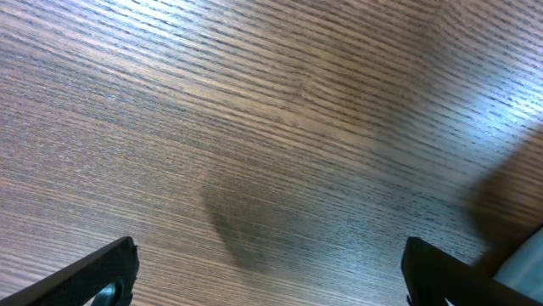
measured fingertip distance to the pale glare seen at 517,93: 0.116 m
